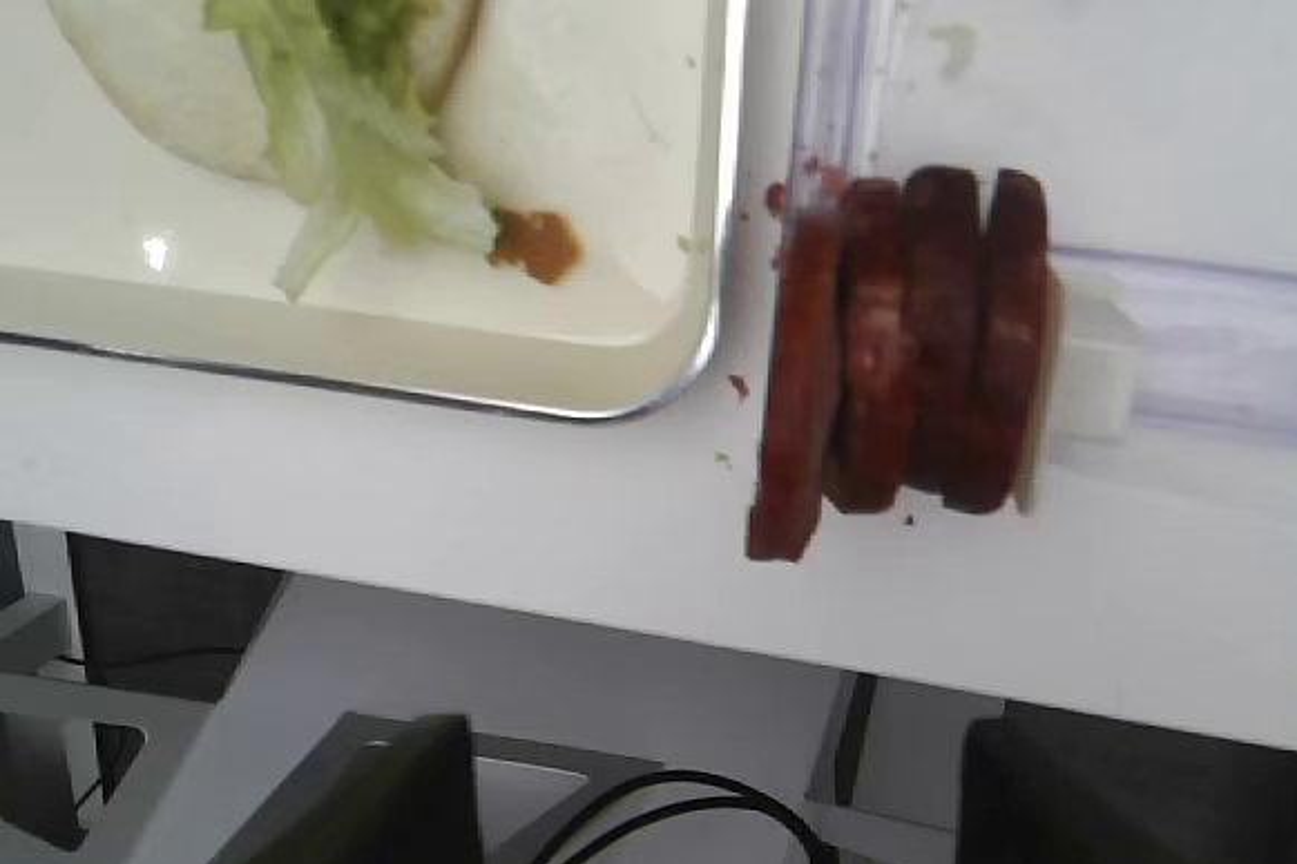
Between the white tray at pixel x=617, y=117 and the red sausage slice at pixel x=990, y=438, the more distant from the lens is the white tray.
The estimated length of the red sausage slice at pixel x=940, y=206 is 5.3 cm.
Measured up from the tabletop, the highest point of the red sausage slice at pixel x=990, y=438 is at 5.8 cm.
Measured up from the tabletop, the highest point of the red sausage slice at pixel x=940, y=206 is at 5.7 cm.
